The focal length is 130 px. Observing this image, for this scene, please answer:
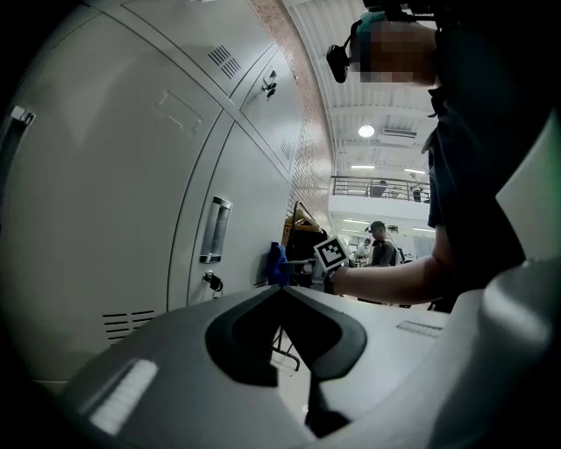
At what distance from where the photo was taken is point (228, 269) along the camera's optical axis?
23.4 cm

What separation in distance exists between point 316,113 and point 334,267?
351.5cm

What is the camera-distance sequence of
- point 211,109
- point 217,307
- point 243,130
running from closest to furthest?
point 217,307 → point 211,109 → point 243,130

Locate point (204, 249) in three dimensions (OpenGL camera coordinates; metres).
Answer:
(-0.117, -0.041, -0.185)

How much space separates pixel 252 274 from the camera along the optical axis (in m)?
0.303

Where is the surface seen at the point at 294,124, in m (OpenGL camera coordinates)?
(0.051, 0.378, -0.439)

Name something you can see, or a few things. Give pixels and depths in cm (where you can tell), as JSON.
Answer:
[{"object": "door", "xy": [122, 193]}, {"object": "recessed handle", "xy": [214, 230], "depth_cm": 20.0}]

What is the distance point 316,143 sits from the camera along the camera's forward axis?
258.8cm

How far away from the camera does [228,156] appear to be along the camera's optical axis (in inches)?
8.05

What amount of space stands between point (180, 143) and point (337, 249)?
1.150 ft

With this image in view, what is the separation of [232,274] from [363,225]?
18.069ft

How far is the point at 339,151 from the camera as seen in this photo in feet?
16.076

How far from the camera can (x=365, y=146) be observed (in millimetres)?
4245

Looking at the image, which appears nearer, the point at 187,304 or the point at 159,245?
the point at 159,245

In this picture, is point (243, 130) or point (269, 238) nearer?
point (243, 130)

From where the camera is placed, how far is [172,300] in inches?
5.34

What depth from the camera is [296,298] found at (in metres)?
0.085

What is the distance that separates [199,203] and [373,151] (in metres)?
6.335
